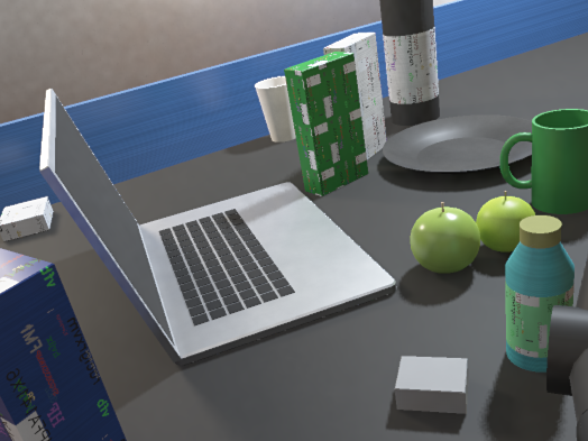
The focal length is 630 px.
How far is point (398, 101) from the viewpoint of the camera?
43.99 inches

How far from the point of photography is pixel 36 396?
1.272ft

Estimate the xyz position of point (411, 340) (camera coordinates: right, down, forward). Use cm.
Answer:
(10.9, 11.1, 57.2)

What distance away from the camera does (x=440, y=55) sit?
1.52 m

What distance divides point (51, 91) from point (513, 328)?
0.60 metres

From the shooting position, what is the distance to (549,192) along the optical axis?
736 mm

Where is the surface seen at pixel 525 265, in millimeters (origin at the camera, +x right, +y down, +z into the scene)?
(177, 34, 476)

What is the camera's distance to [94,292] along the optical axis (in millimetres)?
764

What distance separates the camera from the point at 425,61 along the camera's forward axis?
107.9 cm

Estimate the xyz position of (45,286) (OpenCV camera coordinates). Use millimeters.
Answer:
(-153, 41, 385)

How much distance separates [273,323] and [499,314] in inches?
8.56

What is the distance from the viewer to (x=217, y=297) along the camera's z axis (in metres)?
0.68

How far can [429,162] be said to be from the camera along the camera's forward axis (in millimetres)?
946

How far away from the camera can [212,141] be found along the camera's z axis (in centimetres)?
132.9
